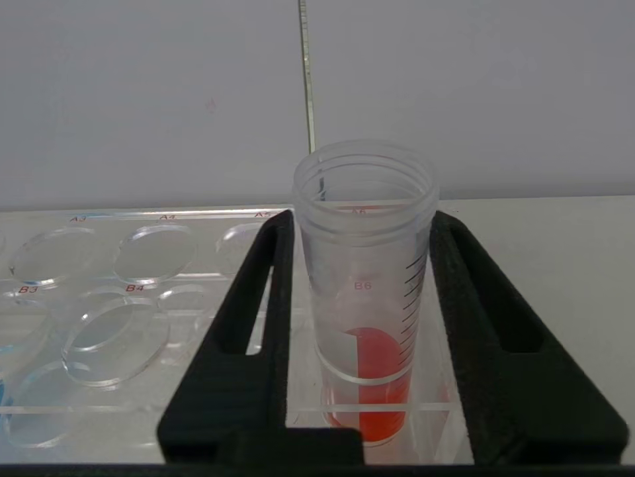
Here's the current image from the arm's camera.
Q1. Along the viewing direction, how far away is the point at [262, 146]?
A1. The camera is 10.9 inches from the point at [262, 146].

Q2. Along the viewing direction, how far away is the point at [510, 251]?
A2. The camera is 10.6 inches from the point at [510, 251].

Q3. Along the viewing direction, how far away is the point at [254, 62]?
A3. The camera is 9.5 inches from the point at [254, 62].

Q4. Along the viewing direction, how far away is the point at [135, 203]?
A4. The camera is 12.1 inches from the point at [135, 203].

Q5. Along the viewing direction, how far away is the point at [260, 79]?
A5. The camera is 9.7 inches from the point at [260, 79].

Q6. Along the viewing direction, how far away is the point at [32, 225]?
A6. The camera is 11.8 inches from the point at [32, 225].

